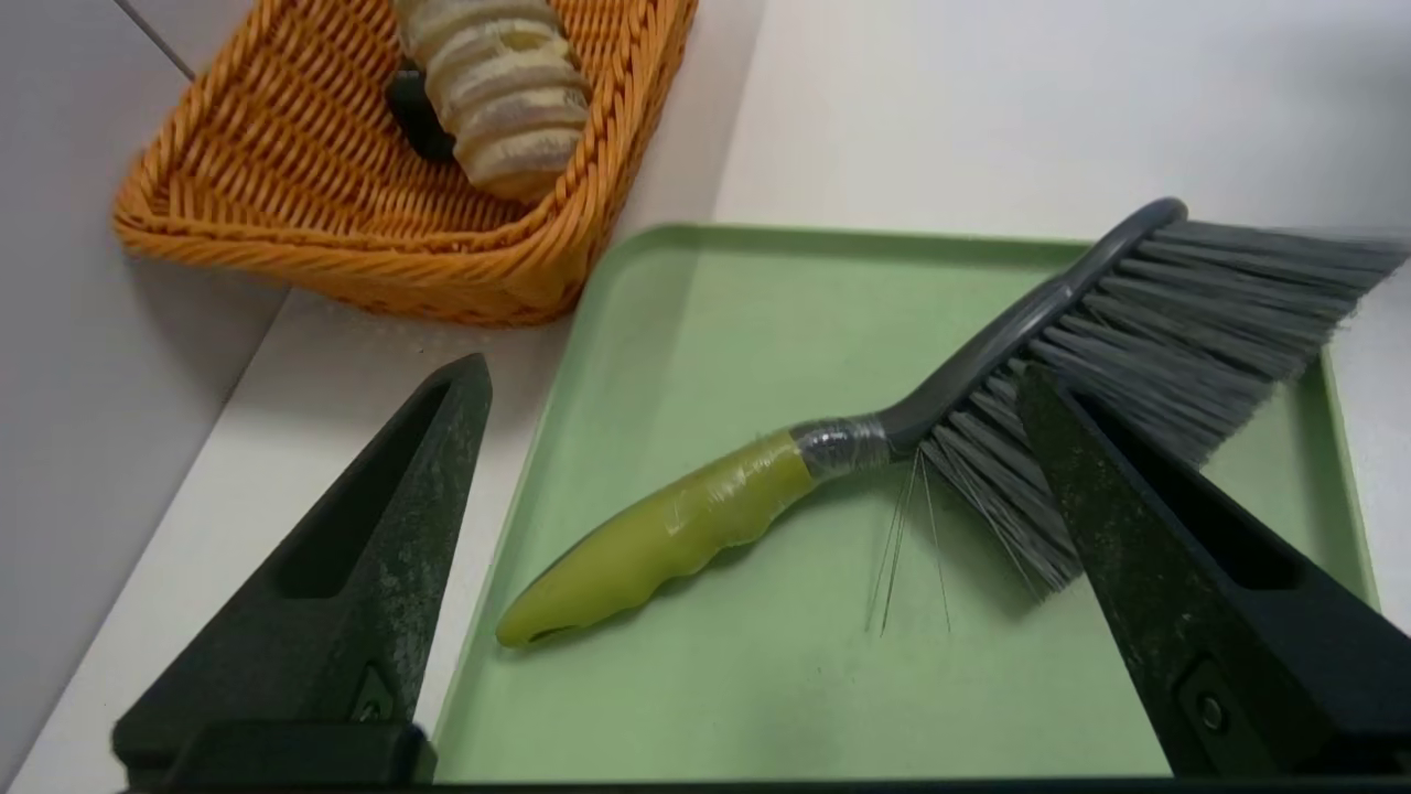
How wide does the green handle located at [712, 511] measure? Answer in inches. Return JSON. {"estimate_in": 1.0}
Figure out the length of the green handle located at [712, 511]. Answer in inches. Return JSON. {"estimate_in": 4.6}
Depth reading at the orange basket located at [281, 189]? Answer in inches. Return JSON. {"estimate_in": 12.4}
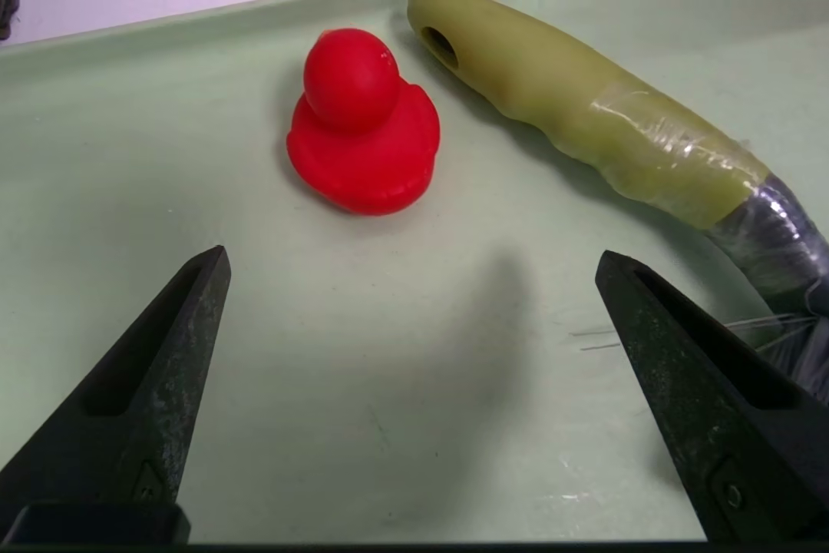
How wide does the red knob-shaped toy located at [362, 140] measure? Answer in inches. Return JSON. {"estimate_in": 1.7}
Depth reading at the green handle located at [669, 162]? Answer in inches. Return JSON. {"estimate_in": 5.5}
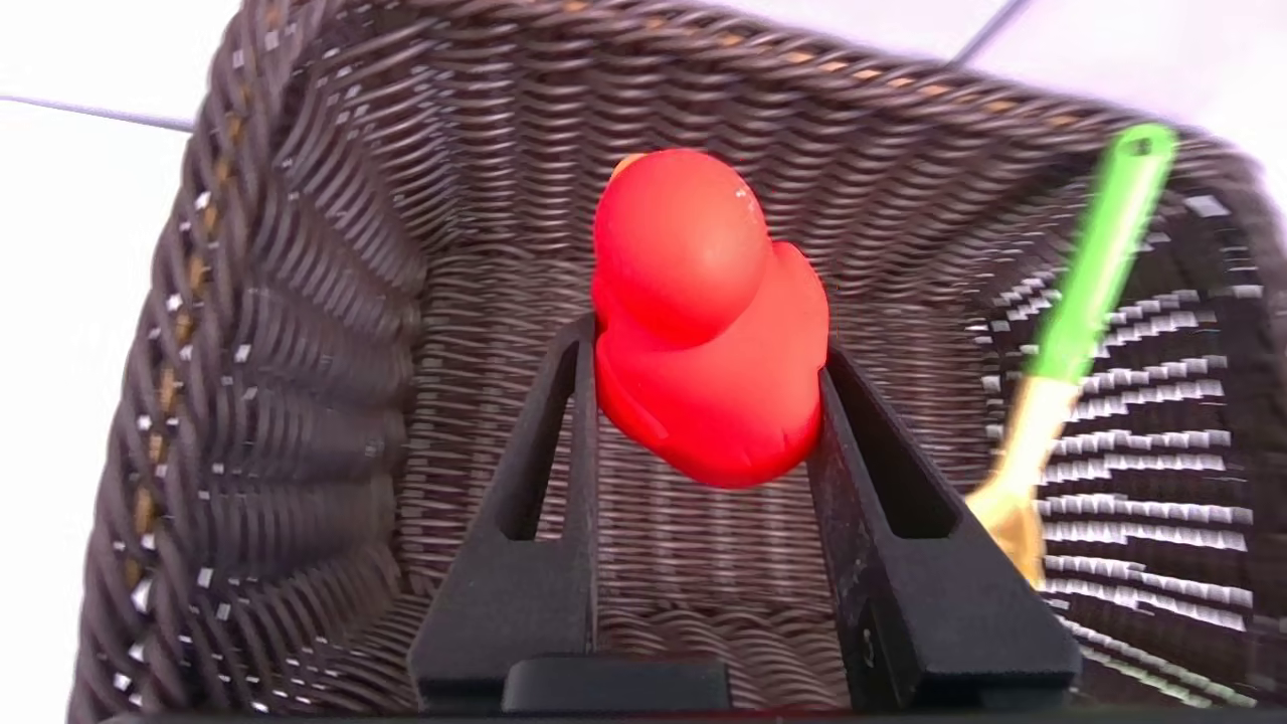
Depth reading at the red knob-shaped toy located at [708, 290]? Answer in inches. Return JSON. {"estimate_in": 3.6}
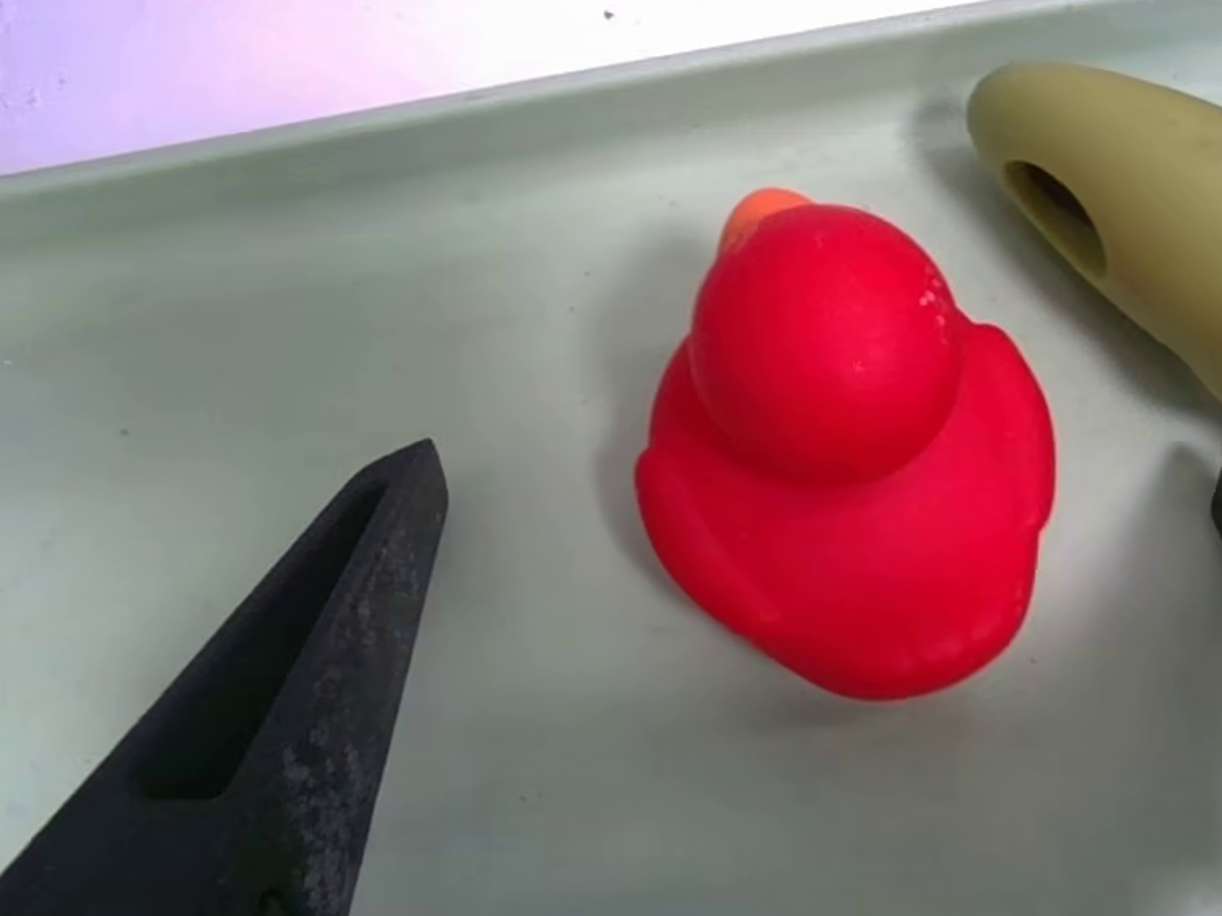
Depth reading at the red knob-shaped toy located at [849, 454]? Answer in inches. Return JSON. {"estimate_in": 3.9}
